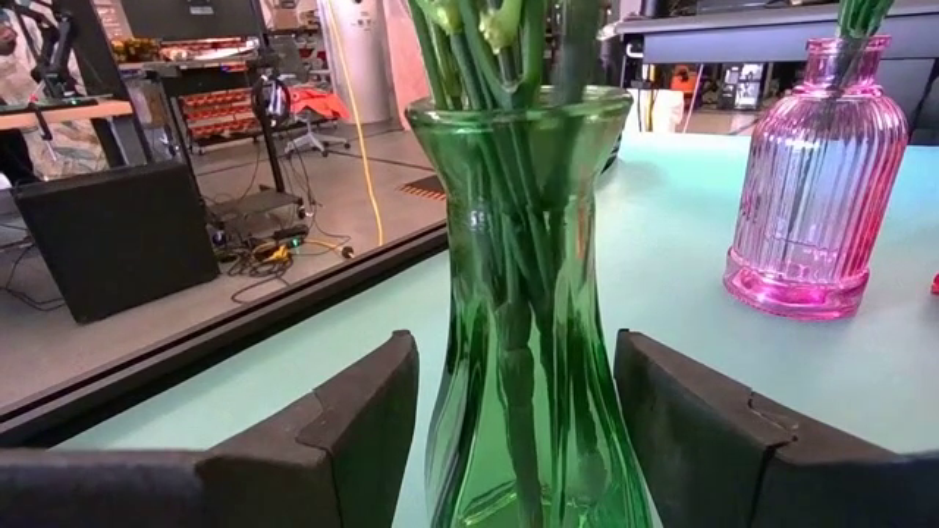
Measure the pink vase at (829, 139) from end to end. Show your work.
Physical size ≈ 12.6 cm
Edge pixels: (779, 313), (858, 40)
Size in pixels = √((858 - 779)² + (313 - 40)²) = 284 px
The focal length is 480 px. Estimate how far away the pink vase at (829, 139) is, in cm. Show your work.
Distance from the camera = focal length · physical size / size in pixels = 480 · 12.6 / 284 = 21.3 cm
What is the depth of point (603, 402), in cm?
9.3
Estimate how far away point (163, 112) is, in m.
2.57
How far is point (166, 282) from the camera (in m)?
2.15
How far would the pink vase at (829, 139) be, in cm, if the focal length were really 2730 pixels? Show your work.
Distance from the camera = focal length · physical size / size in pixels = 2730 · 12.6 / 284 = 121.1 cm
